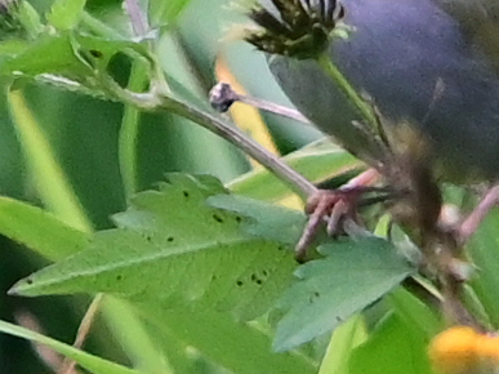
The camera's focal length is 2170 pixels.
* **the bird @ 435,31 compared to the serrated leaf @ 176,254, nearer:** serrated leaf
* **closer to viewer pixel 150,257 vs pixel 307,163:** pixel 150,257
* **pixel 214,275 observed depth (m):** 0.33
* **pixel 317,29 distance from lens (m):** 0.29
* **the bird @ 435,31 distance from the serrated leaf @ 176,254 (m):** 0.10
* **3D distance between pixel 214,275 and pixel 317,29 (m):** 0.06
* **pixel 307,163 to pixel 150,257 dist (m):** 0.13
